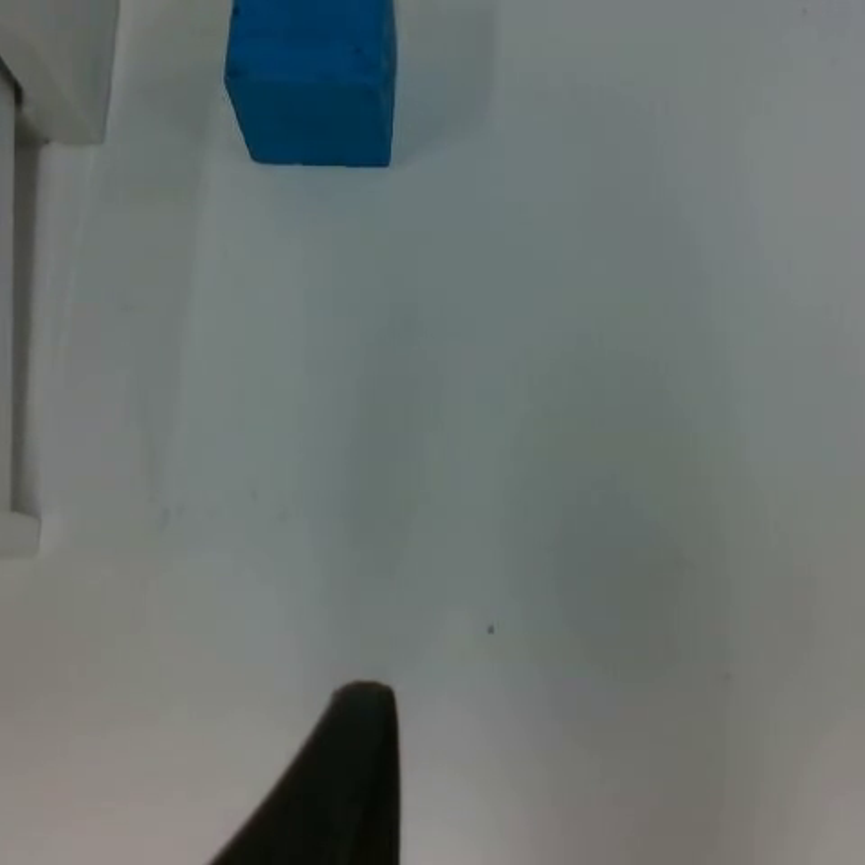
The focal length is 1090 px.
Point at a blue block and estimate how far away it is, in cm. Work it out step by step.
Location: (312, 63)
Opposite edges: (226, 83), (393, 83)
Span in pixels = 393 - 226 = 167 px
Real span ≈ 5.4 cm
Depth = focal length · real span / span in pixels = 1090 · 5.4 / 167 = 35.2 cm
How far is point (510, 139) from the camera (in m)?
0.404
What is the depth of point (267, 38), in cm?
35.6
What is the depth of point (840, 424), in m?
0.369
